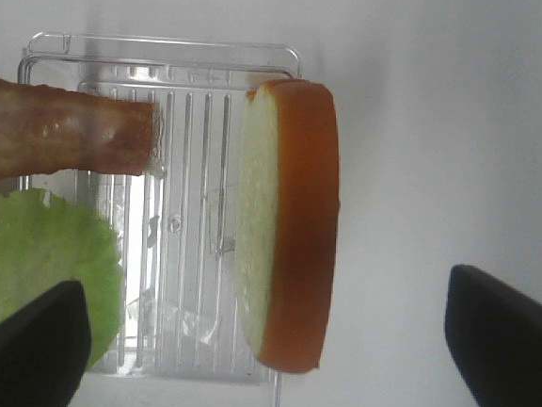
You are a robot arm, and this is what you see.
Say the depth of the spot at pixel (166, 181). ~10.8 inches.
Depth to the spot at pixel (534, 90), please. ~10.4 inches.
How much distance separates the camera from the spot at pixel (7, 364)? ~3.4 inches.
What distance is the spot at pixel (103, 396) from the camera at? ~11.5 inches.
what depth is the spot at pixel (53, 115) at ~9.1 inches.
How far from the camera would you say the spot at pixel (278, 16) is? ~10.2 inches.
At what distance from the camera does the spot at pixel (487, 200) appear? ~10.7 inches.
